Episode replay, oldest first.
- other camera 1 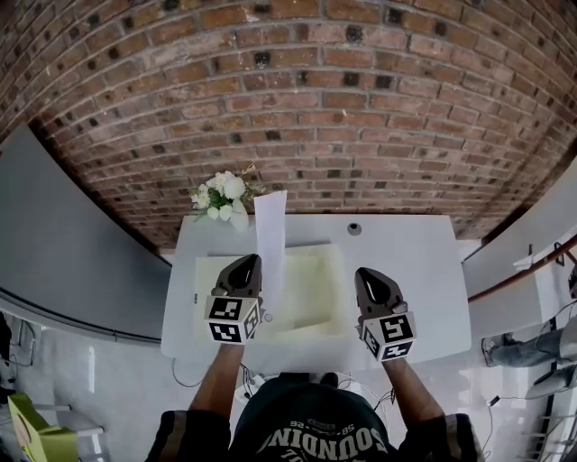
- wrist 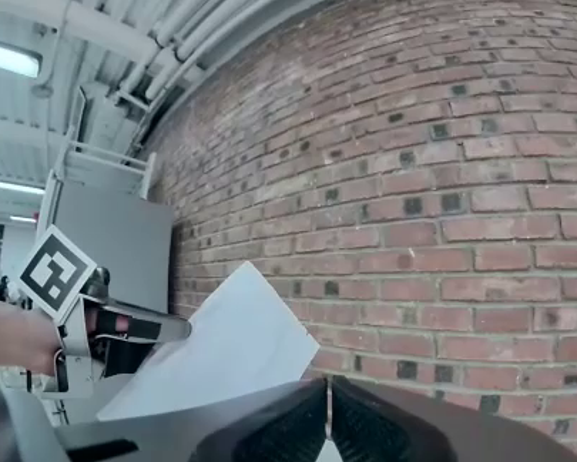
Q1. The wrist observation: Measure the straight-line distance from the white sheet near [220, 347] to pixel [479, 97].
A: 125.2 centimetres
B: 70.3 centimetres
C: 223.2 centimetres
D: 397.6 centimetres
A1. B

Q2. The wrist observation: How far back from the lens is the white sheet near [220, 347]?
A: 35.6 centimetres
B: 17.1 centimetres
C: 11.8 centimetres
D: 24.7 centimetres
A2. D

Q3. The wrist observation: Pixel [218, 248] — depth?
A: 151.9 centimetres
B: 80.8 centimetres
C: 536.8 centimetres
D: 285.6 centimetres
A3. B

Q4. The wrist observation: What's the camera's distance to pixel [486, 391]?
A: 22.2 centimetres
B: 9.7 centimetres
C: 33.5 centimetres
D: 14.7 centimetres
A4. A

